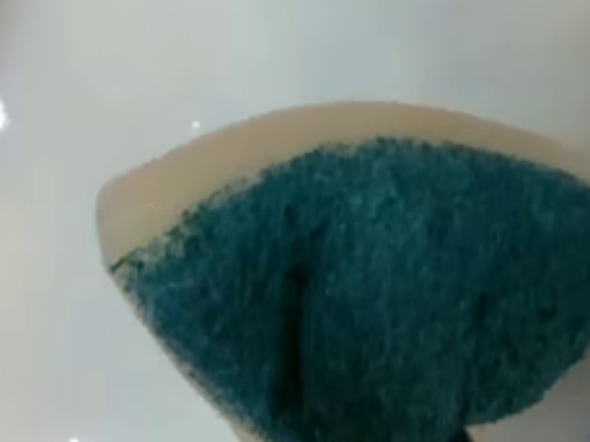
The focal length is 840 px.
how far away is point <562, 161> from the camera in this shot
19.1 centimetres
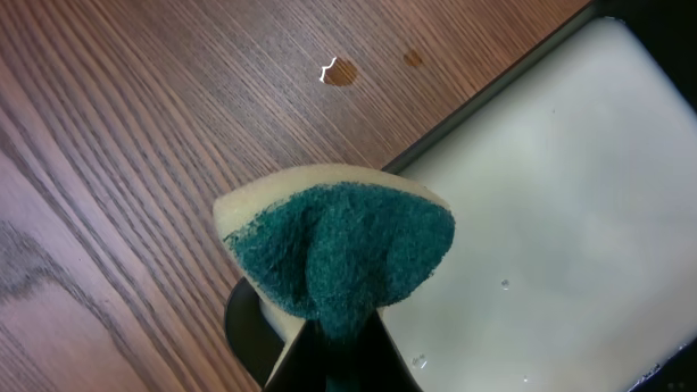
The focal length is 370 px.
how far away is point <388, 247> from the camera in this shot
8.4 centimetres
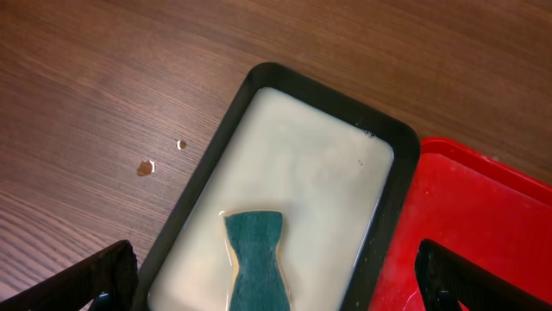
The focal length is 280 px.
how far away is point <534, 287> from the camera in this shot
28.9 centimetres
